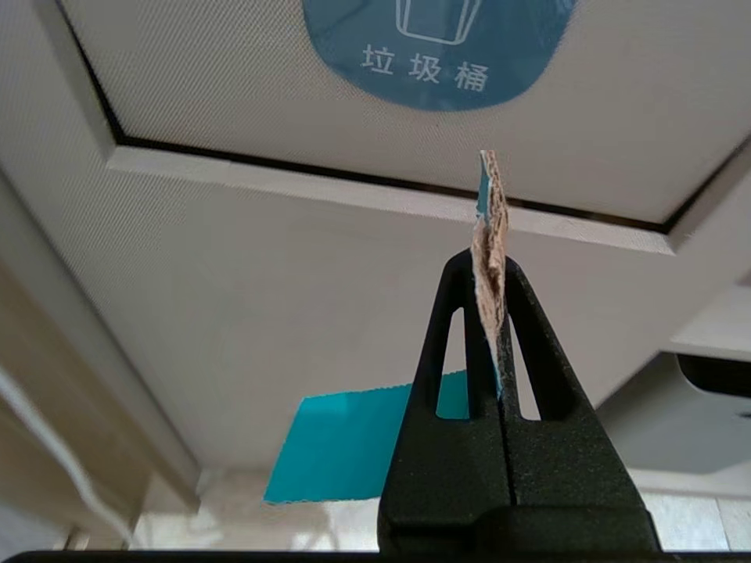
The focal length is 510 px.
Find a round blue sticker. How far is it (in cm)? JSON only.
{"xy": [445, 55], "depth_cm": 18.7}
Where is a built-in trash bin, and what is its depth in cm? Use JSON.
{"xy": [702, 413], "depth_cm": 53.7}
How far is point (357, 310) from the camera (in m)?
0.315
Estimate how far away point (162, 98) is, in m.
0.201
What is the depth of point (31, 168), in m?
0.218
